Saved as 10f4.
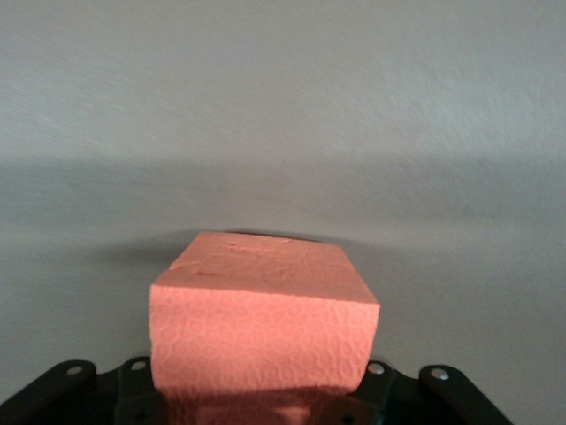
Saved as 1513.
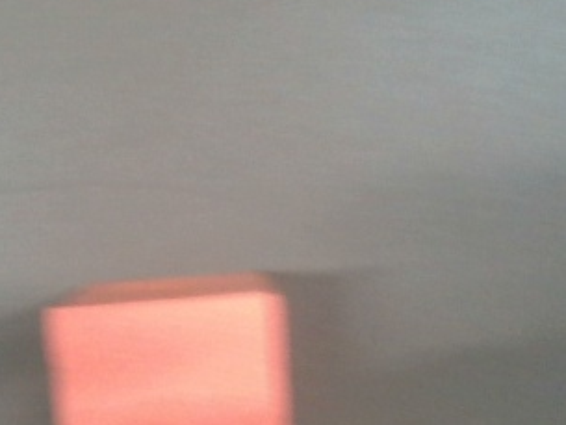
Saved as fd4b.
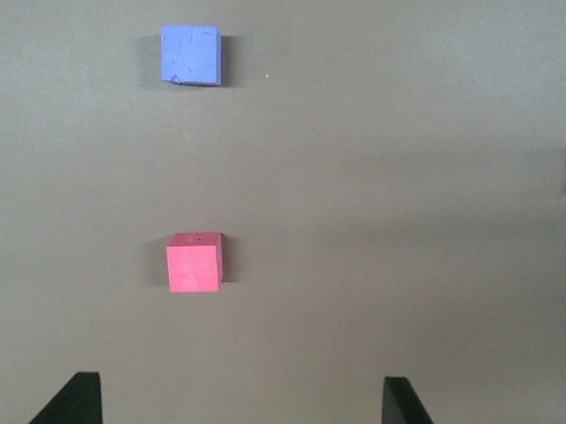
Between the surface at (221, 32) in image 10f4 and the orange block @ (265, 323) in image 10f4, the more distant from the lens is the surface at (221, 32) in image 10f4.
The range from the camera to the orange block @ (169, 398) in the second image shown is 18.4 centimeters.
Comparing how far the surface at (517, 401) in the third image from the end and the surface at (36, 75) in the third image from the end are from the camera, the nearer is the surface at (36, 75) in the third image from the end.
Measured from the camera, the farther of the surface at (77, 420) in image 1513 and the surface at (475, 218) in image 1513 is the surface at (475, 218) in image 1513.
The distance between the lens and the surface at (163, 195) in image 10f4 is 15.7 centimeters.
